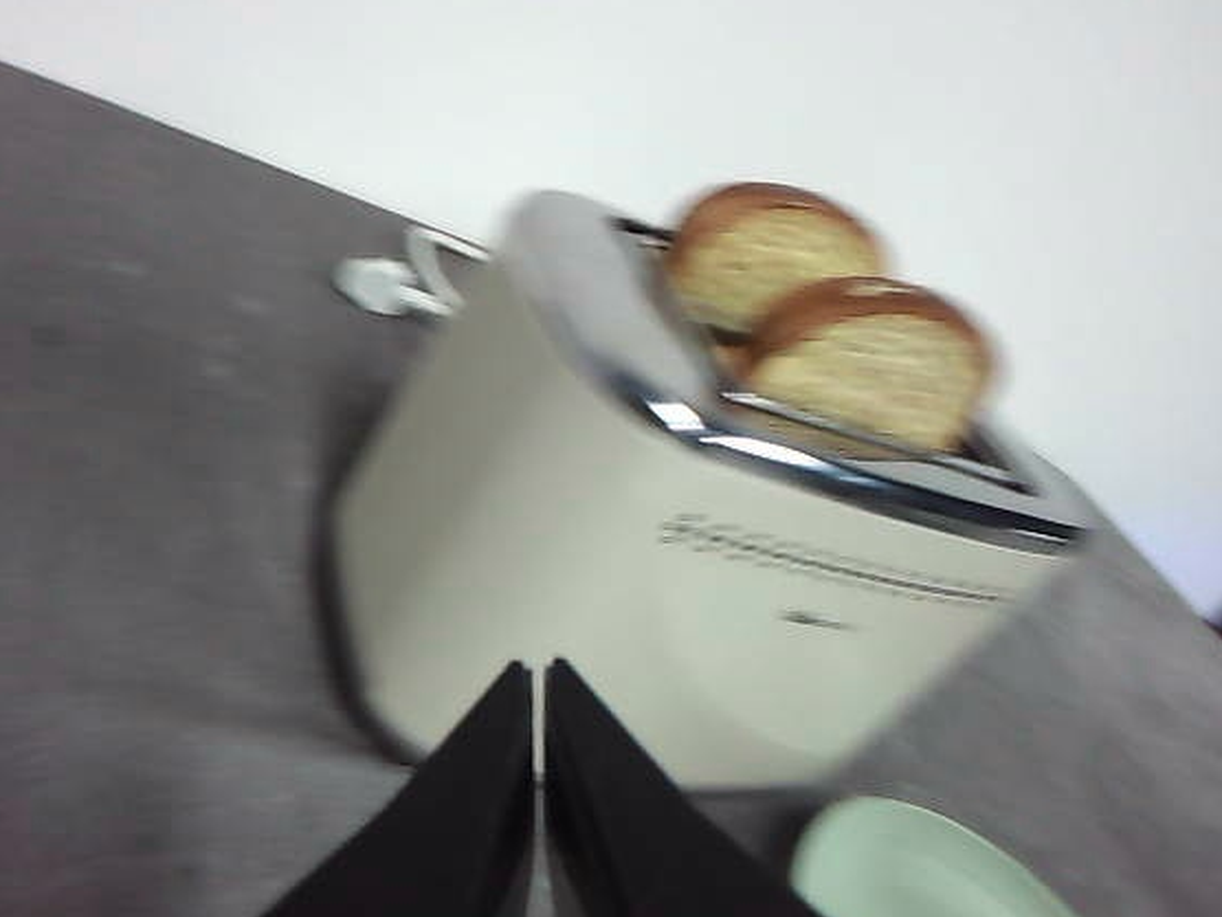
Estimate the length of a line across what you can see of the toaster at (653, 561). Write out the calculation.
Real size ≈ 24.5 cm
Opposite edges: (389, 408), (902, 707)
Size in pixels = √((902 - 389)² + (707 - 408)²) = 594 px
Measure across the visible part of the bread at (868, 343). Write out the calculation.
Real size ≈ 5.0 cm
Opposite edges: (844, 423), (889, 280)
Size in pixels = √((889 - 844)² + (423 - 280)²) = 150 px
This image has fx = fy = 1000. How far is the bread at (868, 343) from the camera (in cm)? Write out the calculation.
Depth = focal length · real size / size in pixels = 1000 · 5.0 / 150 = 33.3 cm
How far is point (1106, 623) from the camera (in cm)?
85.8
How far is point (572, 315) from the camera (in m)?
0.298
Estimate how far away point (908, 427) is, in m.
0.347
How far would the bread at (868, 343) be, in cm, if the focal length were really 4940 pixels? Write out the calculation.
Depth = focal length · real size / size in pixels = 4940 · 5.0 / 150 = 164.7 cm
